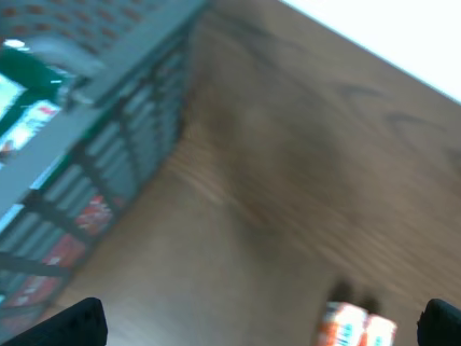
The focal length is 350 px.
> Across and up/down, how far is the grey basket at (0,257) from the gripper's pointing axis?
It's 16.2 centimeters to the left and 5.9 centimeters down in the gripper's frame.
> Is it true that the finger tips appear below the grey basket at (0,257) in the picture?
Yes.
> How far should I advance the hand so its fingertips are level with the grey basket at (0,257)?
10.7 centimeters in the pointing direction.
